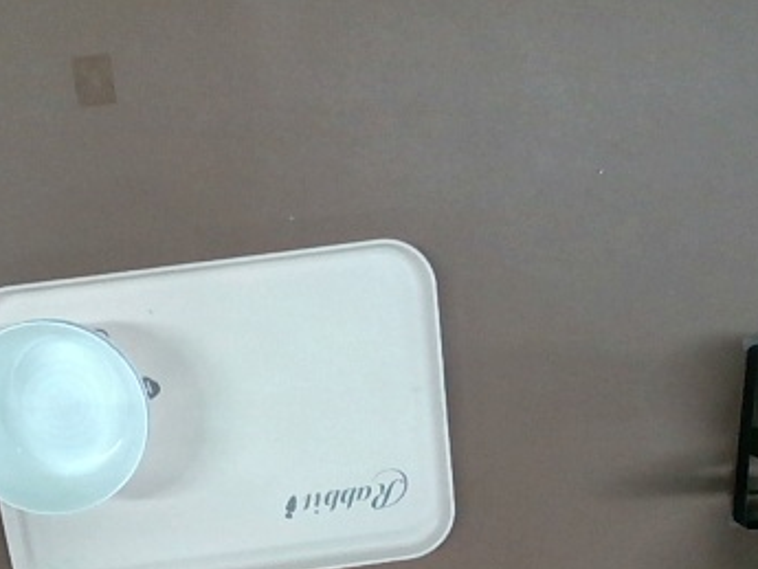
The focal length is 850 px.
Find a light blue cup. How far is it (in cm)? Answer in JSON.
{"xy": [49, 403], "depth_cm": 55.2}
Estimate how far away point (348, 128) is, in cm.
53.8
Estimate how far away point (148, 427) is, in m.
0.572
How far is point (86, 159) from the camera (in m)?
0.536
